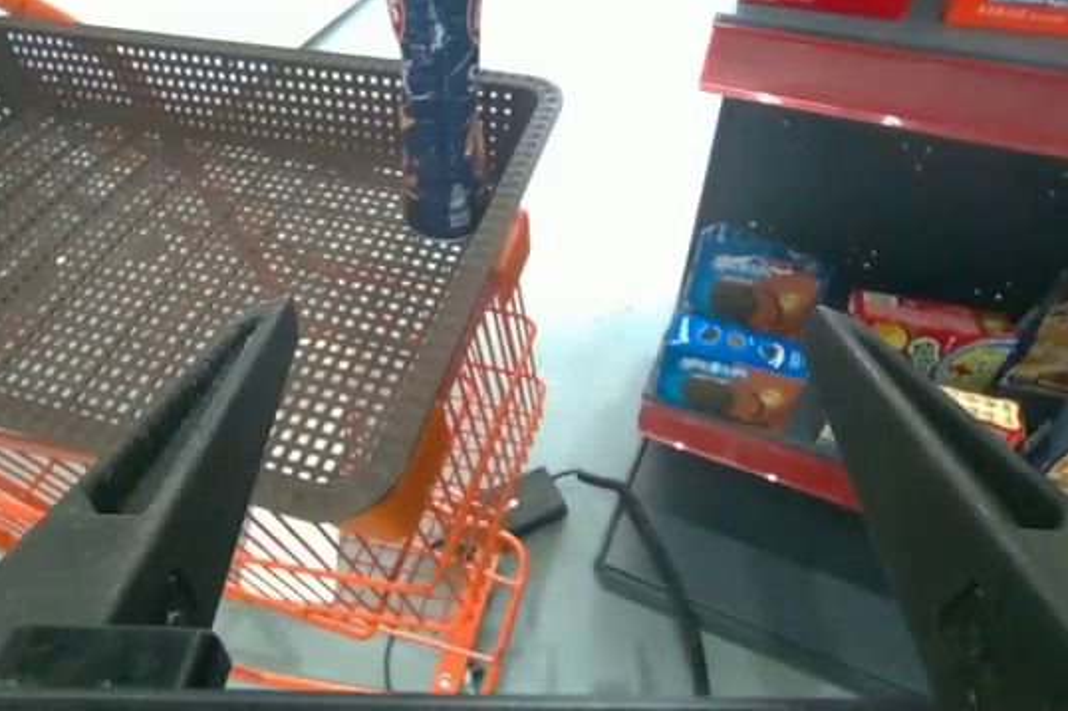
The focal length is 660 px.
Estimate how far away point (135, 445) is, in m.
0.090
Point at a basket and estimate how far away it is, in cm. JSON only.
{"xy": [130, 183], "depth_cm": 52.4}
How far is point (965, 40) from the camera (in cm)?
37.9
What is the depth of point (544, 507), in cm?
110.9
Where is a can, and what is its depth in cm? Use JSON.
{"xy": [439, 28], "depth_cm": 35.2}
